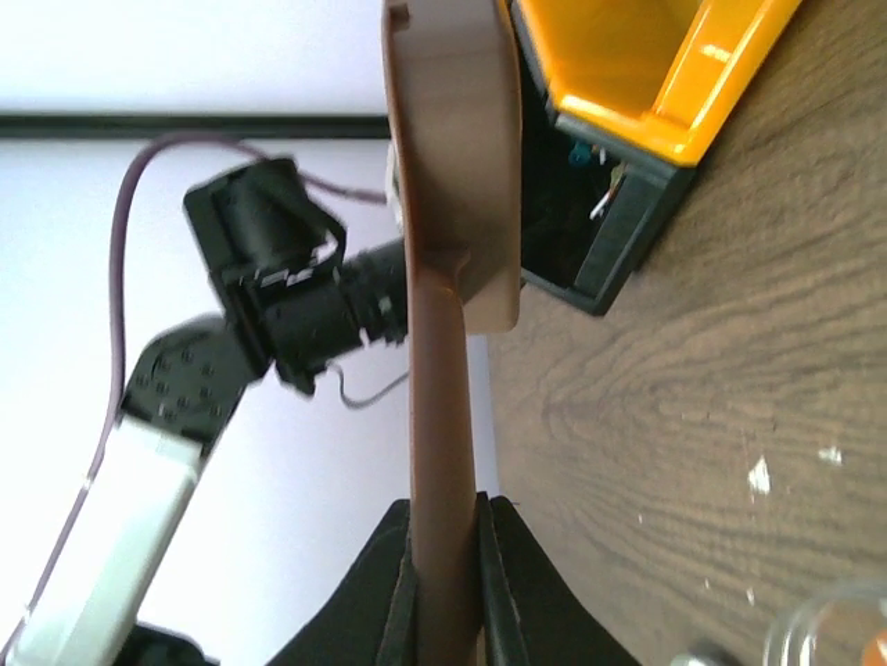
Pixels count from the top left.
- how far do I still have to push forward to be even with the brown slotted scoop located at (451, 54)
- In the pointing direction, the distance still to close between the jaws and the brown slotted scoop located at (451, 54) is 0.034 m.
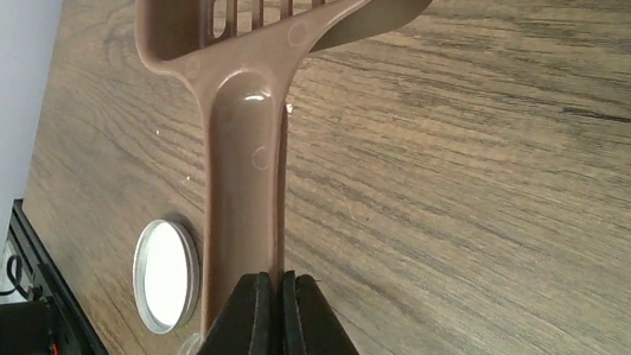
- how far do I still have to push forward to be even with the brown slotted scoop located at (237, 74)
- In the pointing direction, the distance still to close between the jaws and the brown slotted scoop located at (237, 74) is 0.025 m.
